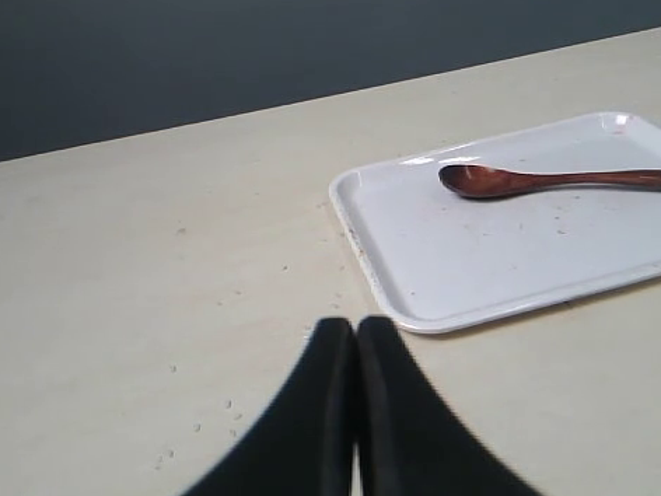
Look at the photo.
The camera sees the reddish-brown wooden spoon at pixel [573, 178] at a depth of 50.5 centimeters.
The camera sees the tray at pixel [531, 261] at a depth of 44.0 centimeters.
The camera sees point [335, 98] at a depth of 70.8 centimeters.
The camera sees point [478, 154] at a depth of 56.2 centimeters.
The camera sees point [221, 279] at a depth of 47.4 centimeters.
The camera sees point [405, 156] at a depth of 57.4 centimeters.
